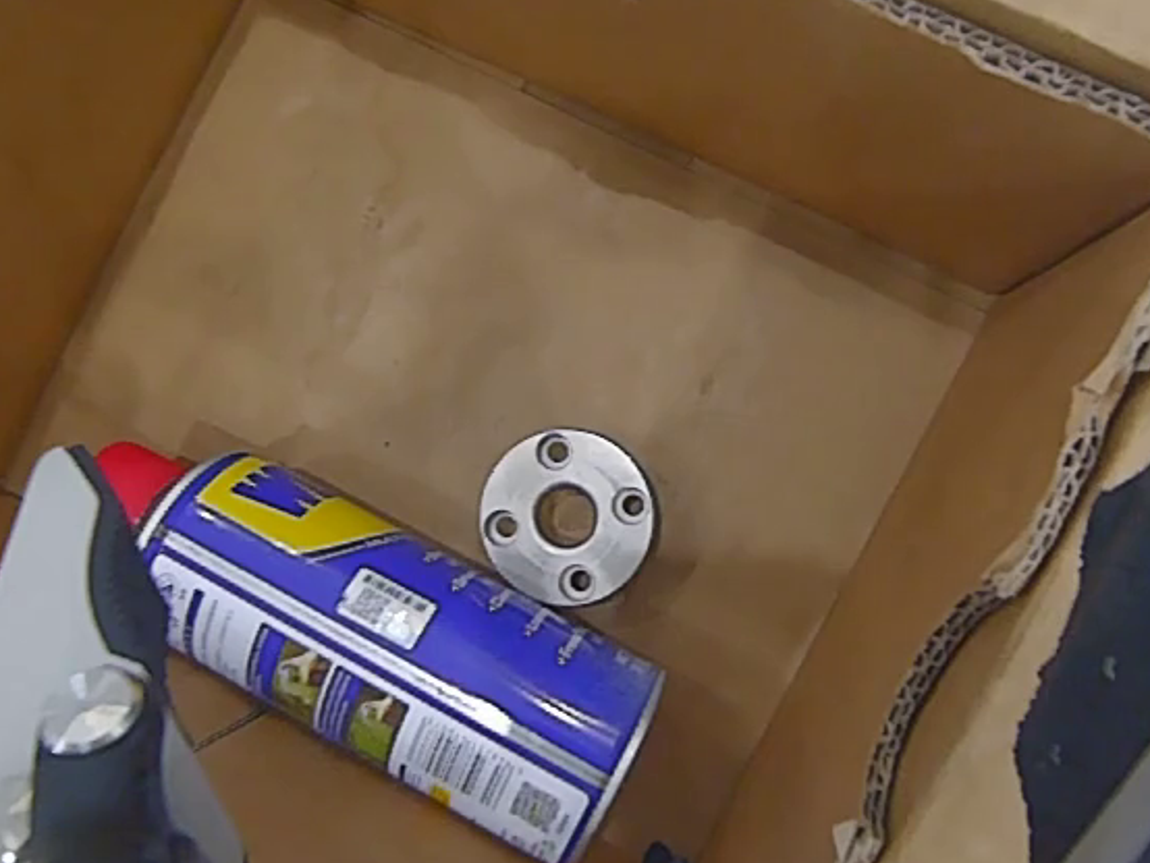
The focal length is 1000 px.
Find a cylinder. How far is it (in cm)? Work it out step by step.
Pixel: (478, 696)
Edges: (301, 722), (409, 531)
Span in pixels = sqrt((409 - 301)^2 + (722 - 531)^2) = 219 px
Real span: about 6.2 cm
Depth = focal length * real span / span in pixels = 1000 * 6.2 / 219 = 28.3 cm
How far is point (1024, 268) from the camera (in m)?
0.279
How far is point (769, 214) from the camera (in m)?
0.331
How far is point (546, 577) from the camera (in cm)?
31.4
